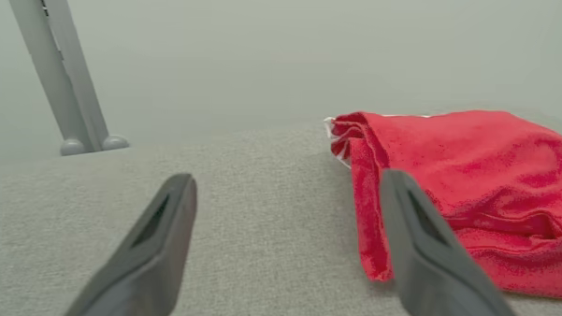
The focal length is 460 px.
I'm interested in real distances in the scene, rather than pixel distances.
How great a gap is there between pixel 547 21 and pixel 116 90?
66.8cm

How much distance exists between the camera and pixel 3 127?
707mm

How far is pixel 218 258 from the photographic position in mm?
276

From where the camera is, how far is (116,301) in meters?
0.075

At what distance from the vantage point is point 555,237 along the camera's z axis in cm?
23.0

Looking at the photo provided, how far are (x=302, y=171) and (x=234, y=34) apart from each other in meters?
0.371

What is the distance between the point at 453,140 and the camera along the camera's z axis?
27.3 cm

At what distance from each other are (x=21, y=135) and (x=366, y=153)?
0.646 metres

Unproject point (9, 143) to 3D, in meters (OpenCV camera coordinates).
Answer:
(-0.428, -0.022, 0.721)

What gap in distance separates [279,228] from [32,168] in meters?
0.255

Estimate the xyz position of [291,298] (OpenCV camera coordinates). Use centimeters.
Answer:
(0.6, 7.5, 24.6)

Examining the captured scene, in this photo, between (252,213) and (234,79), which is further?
(234,79)

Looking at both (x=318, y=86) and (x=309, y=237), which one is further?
(x=318, y=86)

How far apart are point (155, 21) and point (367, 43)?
0.310 meters

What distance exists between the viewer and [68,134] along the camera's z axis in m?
0.727

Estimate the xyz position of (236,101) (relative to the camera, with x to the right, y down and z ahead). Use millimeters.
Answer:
(-68, -87, 717)

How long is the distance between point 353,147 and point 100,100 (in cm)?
53.9

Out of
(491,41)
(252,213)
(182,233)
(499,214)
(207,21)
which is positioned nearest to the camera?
(182,233)

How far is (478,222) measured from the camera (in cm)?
24.0

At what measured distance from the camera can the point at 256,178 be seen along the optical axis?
0.352m

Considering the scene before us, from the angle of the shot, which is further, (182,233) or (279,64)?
(279,64)

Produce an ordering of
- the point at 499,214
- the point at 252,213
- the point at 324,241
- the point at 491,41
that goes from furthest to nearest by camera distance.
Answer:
the point at 491,41
the point at 252,213
the point at 324,241
the point at 499,214

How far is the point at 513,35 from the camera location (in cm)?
71.7
